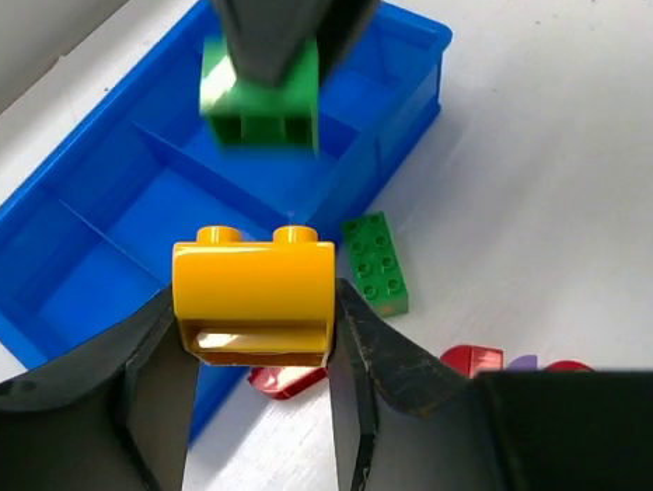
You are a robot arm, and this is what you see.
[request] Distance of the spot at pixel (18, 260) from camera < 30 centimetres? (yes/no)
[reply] No
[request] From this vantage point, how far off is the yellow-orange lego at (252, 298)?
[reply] Roughly 11 centimetres
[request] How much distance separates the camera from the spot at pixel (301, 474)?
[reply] Roughly 36 centimetres
